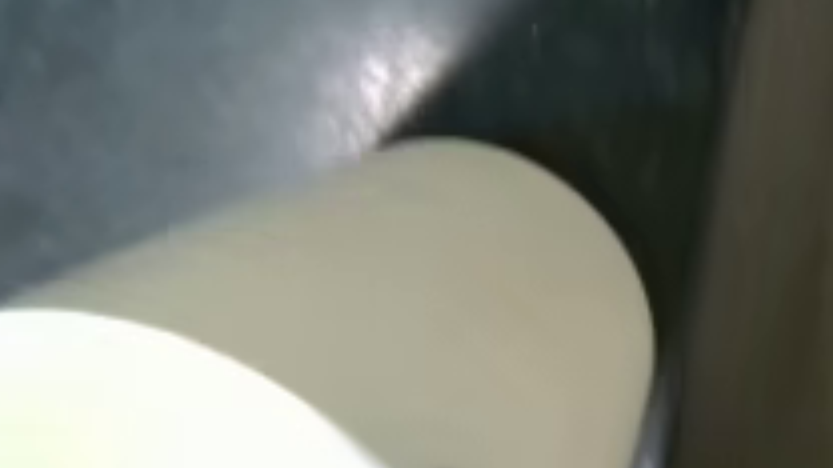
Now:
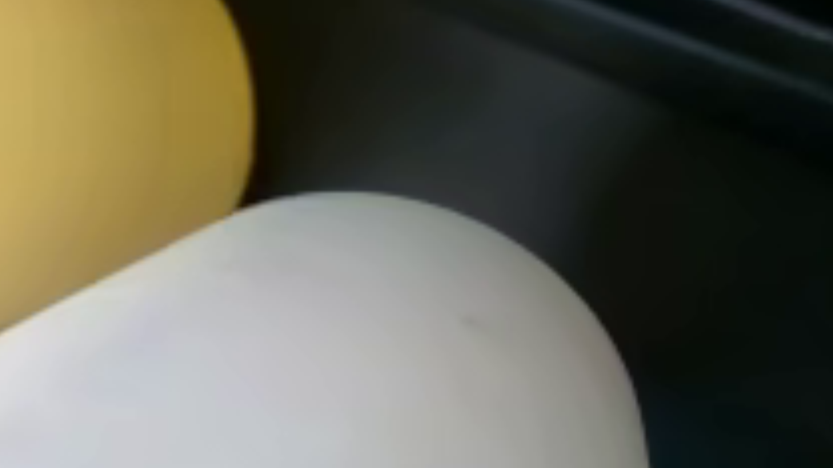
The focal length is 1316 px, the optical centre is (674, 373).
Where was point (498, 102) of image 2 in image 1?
out of view
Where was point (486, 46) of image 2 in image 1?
out of view
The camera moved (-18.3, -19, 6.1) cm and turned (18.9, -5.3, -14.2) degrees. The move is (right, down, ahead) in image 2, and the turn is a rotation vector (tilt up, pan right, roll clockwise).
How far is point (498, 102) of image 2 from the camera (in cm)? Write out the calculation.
In image 1: out of view, so can't triangulate
Estimated depth: about 17.9 cm
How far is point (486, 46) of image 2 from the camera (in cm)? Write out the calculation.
In image 1: out of view, so can't triangulate
Estimated depth: about 17.9 cm
